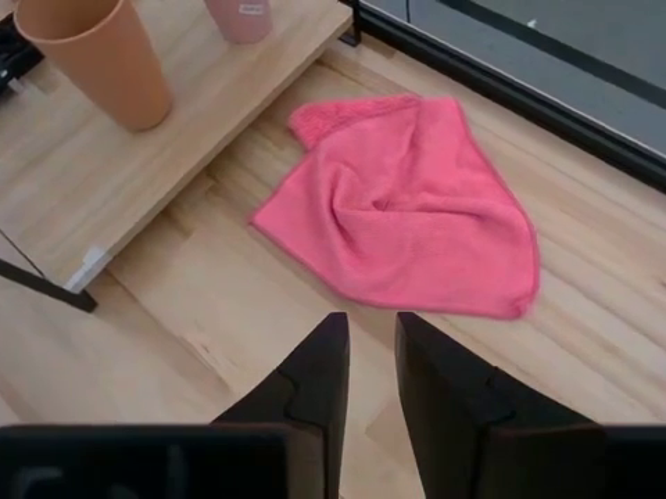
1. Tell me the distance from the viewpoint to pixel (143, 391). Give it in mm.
389 millimetres
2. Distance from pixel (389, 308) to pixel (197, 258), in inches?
7 inches
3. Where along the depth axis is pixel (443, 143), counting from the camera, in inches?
18 inches
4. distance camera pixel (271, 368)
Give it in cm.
39 centimetres
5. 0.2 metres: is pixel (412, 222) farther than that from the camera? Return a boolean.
true
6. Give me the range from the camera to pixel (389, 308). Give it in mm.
399 millimetres
